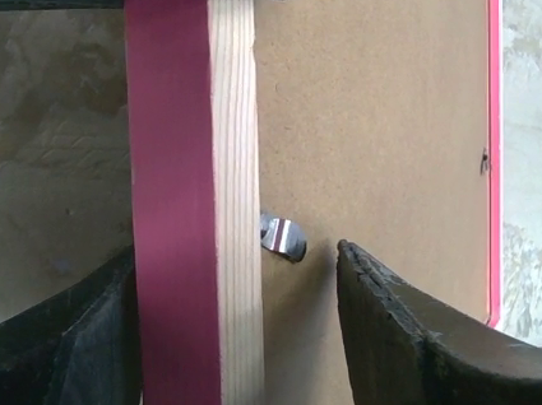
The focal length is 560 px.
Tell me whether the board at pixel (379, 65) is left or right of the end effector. right
